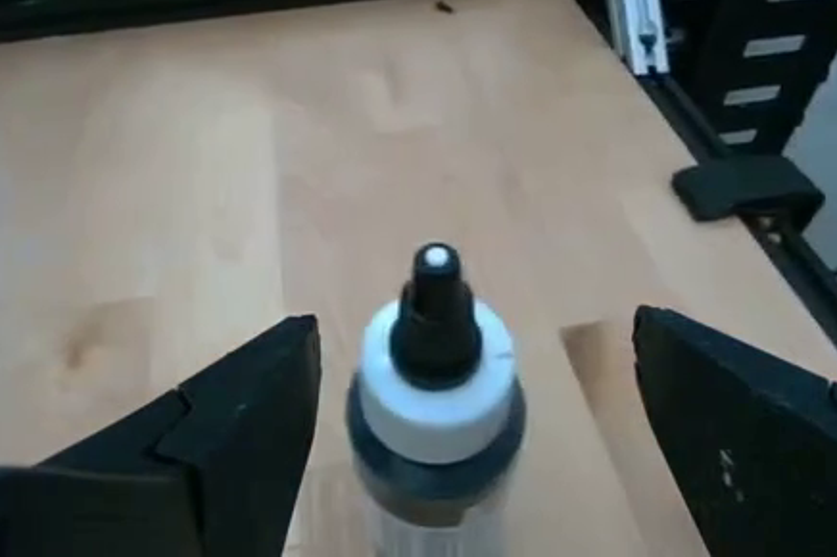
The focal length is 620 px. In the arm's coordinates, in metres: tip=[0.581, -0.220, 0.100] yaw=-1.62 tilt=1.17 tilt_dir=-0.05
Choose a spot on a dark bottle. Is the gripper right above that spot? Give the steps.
Dark bottle: pixel (438, 413)
Going straight down, the gripper lands at: (453, 514)
Offset right in the image ≈ -0.007 m
Offset up in the image ≈ -0.018 m, ignoring height (the point only appears above the landing spot because of the viewpoint)
Image right, in the arm's axes = (cos(yaw), sin(yaw)) = (cos(-1.62), sin(-1.62)) = (-0.049, -0.999)
Image up, in the arm's axes = (-sin(yaw), cos(yaw)) = (0.999, -0.049)
Move = offset right × image right + offset up × image up = -0.007 × (-0.049, -0.999) + (-0.018) × (0.999, -0.049) = (-0.018, 0.008) m
Goal = tip + move = (0.581, -0.220) + (-0.018, 0.008) = (0.563, -0.212) m
Length of the move = √((-0.018)² + 0.008²) = 0.01970 m
Lined up (within 0.02 m)? 0.01970 < 0.02, so yes
